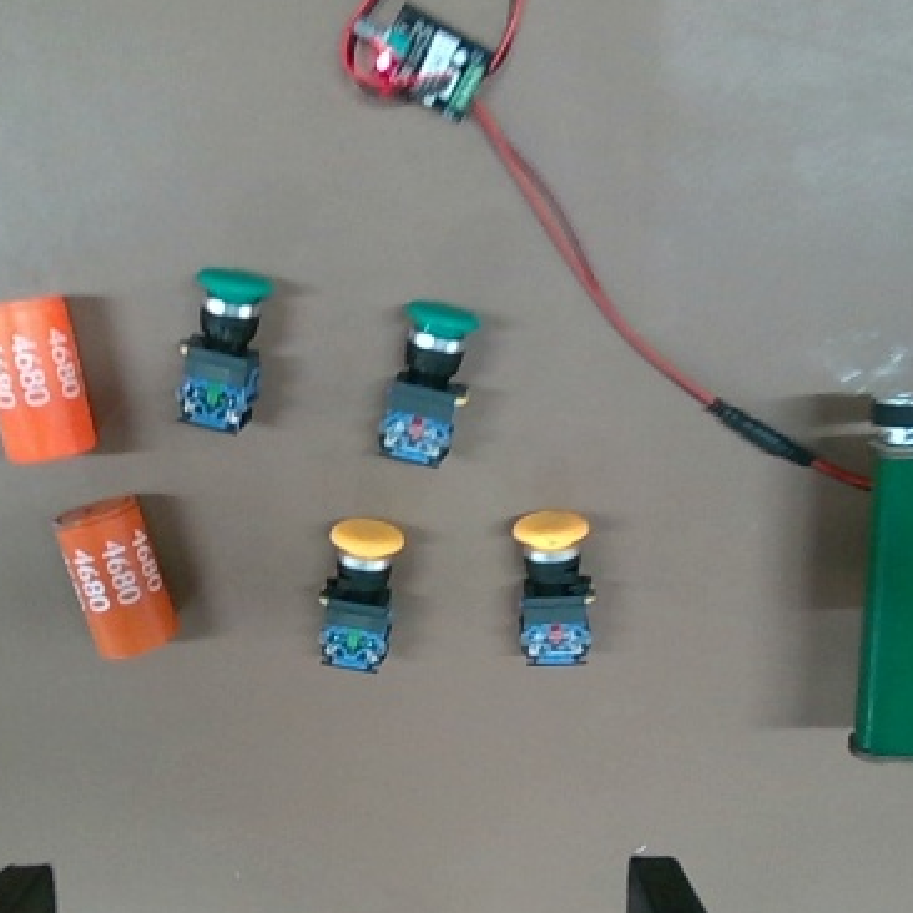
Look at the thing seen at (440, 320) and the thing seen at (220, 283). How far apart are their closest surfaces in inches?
2.6
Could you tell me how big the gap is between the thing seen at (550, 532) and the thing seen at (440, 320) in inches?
4.0
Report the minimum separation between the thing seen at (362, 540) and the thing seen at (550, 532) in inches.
2.3
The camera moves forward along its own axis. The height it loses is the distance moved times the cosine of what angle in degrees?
13
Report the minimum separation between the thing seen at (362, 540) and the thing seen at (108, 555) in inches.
3.8
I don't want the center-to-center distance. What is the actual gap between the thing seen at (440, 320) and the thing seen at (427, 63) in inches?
3.3
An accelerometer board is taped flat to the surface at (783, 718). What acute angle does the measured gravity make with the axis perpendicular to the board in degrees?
0
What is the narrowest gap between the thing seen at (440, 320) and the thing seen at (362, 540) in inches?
4.1
